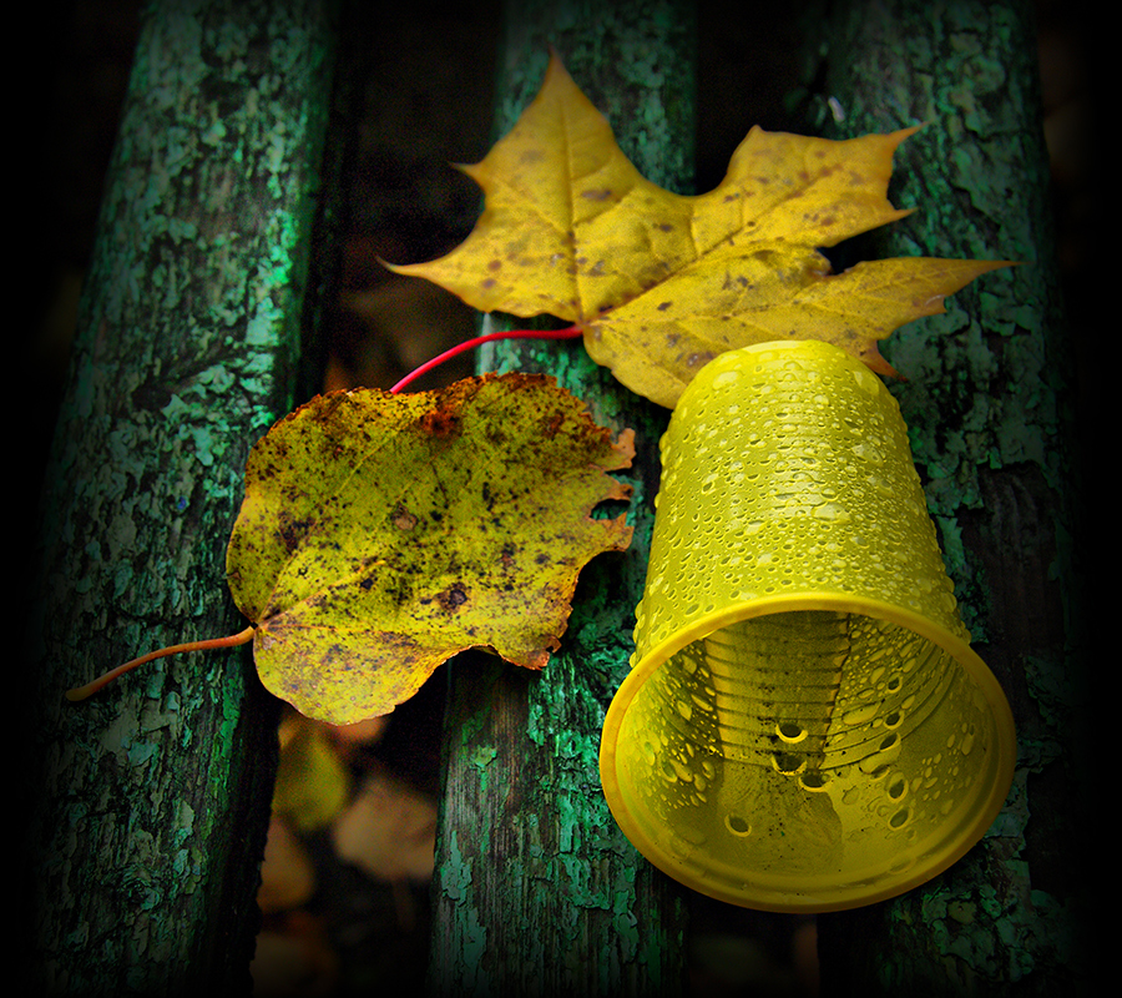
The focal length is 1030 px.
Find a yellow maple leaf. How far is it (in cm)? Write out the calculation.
Location: (687, 243)
Opposite edges: (393, 268), (1006, 263)
Size in the image = sqrt((1006 - 393)^2 + (268 - 263)^2) = 613 px
Real size: about 13.4 cm
Depth = focal length * real size / size in the image = 1030 * 13.4 / 613 = 22.5 cm
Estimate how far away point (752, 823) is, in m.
0.184
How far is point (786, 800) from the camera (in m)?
0.186
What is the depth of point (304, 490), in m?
0.196
